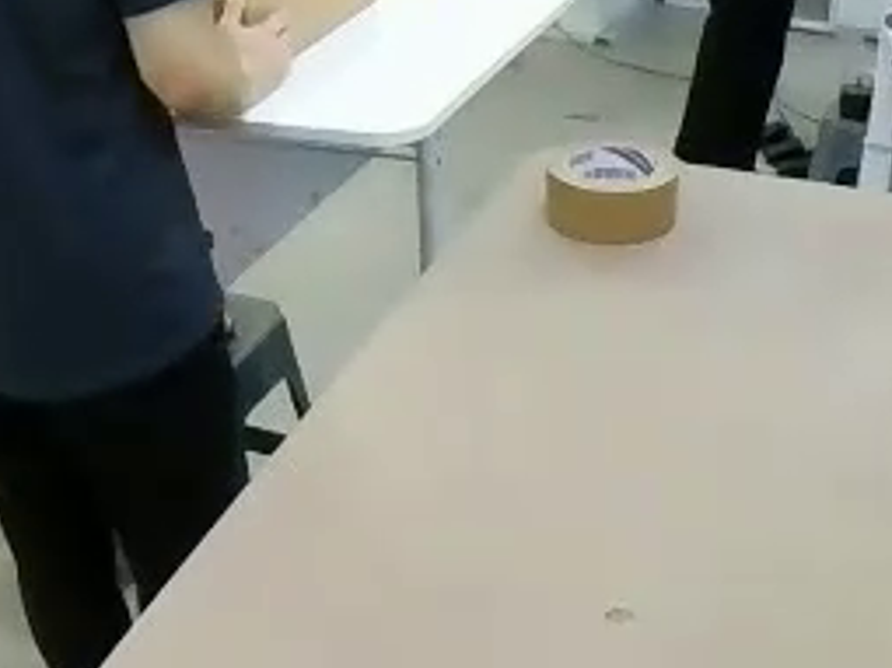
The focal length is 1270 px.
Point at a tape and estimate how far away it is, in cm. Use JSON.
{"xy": [613, 197], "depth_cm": 98.6}
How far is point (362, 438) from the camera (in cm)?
78.8
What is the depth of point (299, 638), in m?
0.64
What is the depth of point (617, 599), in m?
0.67
